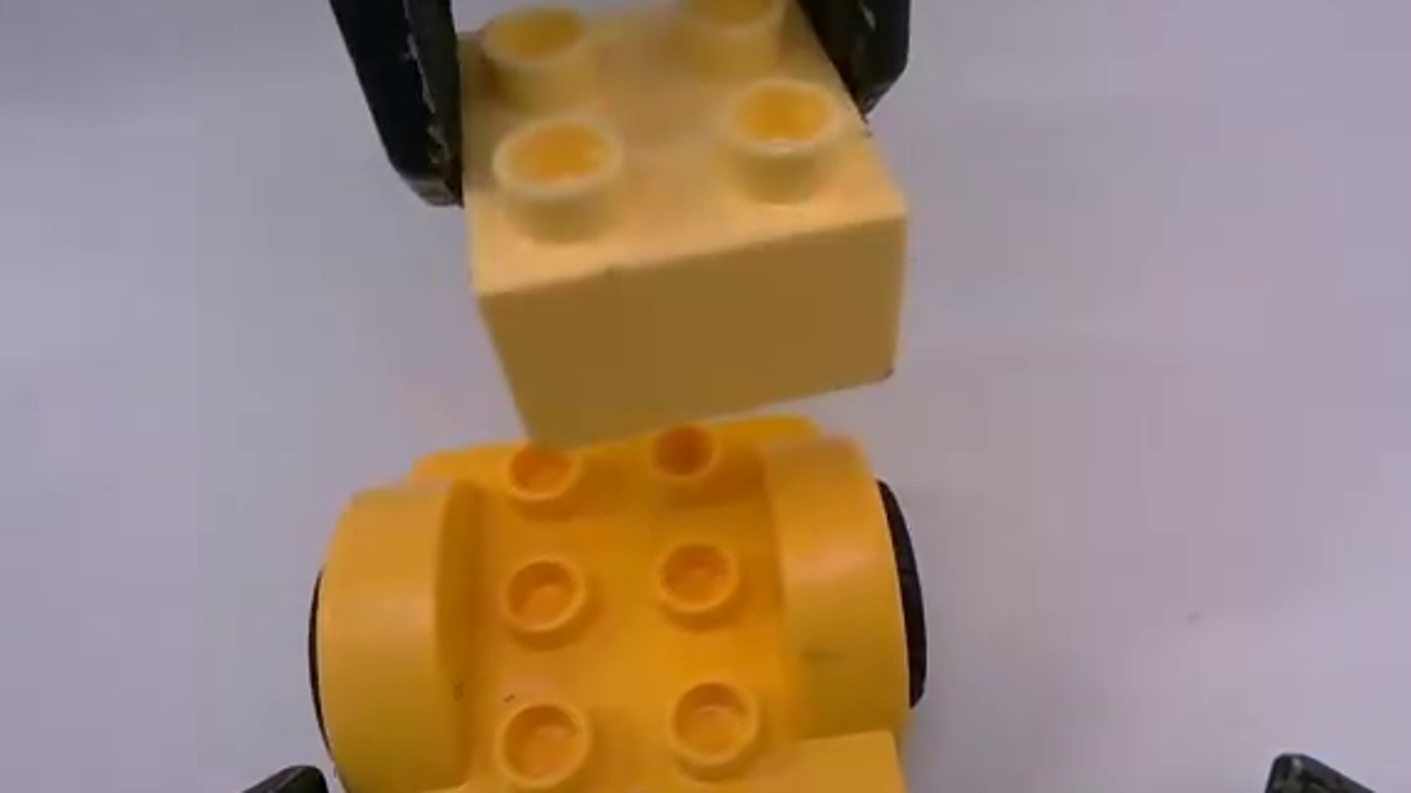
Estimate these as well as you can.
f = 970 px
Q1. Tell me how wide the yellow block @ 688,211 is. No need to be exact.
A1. 0.03m

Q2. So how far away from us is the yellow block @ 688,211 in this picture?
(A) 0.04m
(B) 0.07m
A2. (B) 0.07m

